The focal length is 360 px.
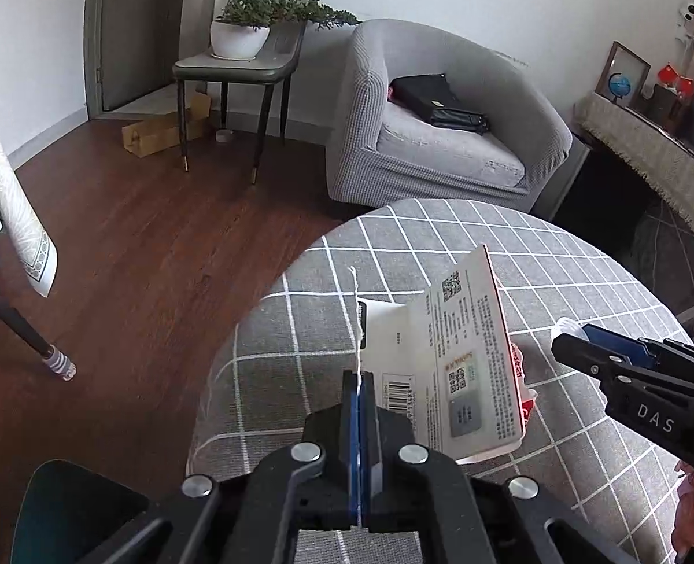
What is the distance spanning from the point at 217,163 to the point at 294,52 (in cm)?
54.3

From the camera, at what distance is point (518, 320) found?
0.759ft

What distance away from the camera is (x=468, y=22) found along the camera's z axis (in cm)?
111.4

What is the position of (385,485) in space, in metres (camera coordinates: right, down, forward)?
(0.009, 0.046, 0.071)

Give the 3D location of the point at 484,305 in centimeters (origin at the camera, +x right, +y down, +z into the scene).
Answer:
(4.8, 0.8, 11.8)

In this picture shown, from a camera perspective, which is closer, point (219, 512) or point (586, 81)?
point (219, 512)

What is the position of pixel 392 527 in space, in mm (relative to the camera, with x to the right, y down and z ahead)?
(10, 54, 64)

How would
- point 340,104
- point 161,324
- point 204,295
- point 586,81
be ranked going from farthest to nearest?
point 586,81 → point 340,104 → point 204,295 → point 161,324

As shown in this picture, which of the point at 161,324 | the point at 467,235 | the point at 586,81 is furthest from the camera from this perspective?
the point at 586,81

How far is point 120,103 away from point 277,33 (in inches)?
53.52

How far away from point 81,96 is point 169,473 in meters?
2.113

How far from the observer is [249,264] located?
95.6 cm

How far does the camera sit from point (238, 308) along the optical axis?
0.839m

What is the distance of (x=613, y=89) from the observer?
1.072m

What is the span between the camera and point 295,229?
3.590 ft

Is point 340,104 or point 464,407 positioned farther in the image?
point 340,104

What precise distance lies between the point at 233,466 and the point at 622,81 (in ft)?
5.943

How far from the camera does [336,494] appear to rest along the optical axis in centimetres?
6.9

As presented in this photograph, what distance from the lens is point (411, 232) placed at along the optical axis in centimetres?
27.9

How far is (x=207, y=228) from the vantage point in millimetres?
1032

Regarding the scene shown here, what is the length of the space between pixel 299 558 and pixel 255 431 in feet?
0.196

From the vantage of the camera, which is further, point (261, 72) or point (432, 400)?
point (261, 72)

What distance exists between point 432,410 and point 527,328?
0.466 ft
